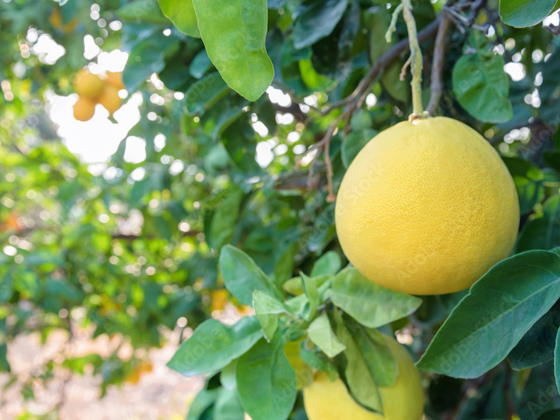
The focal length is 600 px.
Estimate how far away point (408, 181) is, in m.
0.466
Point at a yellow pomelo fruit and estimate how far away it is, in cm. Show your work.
Position in the image: (426, 208)
Edge pixels: (338, 235), (512, 181)
Size in the image = sqrt((512 - 338)^2 + (235 - 181)^2) = 182 px
Physical size ≈ 14.3 cm
Depth = focal length * physical size / size in the image = 600 * 14.3 / 182 = 47.1 cm
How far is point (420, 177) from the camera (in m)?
0.465
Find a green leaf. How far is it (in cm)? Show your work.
Position in the image: (496, 314)
Edge pixels: (431, 371), (559, 257)
Size in the image = sqrt((559 - 431)^2 + (371 - 257)^2) = 171 px
Physical size ≈ 12.7 cm
Depth = focal length * physical size / size in the image = 600 * 12.7 / 171 = 44.6 cm
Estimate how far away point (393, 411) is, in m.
0.600
